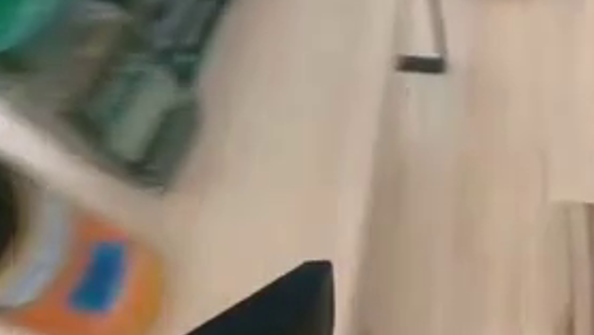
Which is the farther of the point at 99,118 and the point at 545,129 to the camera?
the point at 545,129

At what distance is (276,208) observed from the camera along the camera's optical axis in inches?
11.46

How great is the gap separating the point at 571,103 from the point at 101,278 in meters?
0.32

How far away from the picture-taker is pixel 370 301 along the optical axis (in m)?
0.41

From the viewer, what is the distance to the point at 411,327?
0.40 metres

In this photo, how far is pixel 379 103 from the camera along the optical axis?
0.979 feet

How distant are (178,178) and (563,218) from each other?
23.2 centimetres

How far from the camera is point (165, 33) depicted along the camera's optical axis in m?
0.30

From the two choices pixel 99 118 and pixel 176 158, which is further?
pixel 176 158

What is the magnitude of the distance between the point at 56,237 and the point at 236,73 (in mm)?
128

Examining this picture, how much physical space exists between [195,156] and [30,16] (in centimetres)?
10.7

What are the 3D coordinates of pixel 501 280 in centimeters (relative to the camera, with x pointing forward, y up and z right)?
(39.7, -6.8, 12.1)

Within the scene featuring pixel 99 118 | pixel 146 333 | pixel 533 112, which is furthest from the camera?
pixel 533 112

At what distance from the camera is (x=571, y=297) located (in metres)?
0.38

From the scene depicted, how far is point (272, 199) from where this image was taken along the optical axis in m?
0.29

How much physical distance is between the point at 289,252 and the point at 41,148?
0.418 feet

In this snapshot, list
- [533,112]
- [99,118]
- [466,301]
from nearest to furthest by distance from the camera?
[99,118], [466,301], [533,112]

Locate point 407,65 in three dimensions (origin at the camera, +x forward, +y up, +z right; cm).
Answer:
(47.3, 7.1, 7.7)

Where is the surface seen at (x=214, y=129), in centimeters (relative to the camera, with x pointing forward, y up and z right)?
(31.5, 1.7, -3.4)

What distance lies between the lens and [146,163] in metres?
0.29

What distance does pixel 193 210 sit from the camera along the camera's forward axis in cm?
30.1

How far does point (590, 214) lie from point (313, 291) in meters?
0.35

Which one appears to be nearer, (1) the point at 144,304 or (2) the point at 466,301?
(1) the point at 144,304
